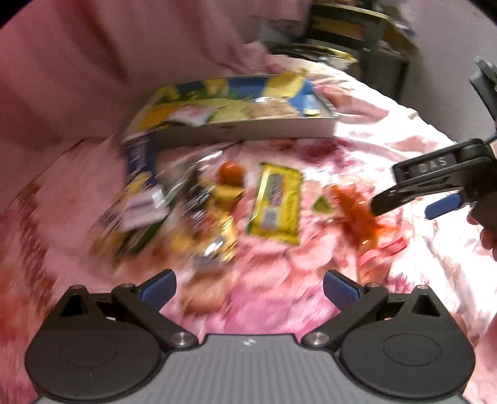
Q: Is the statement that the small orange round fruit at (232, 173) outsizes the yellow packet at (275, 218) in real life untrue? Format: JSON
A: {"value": "yes"}
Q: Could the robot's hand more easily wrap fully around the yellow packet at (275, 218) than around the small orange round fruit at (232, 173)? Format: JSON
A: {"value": "no"}
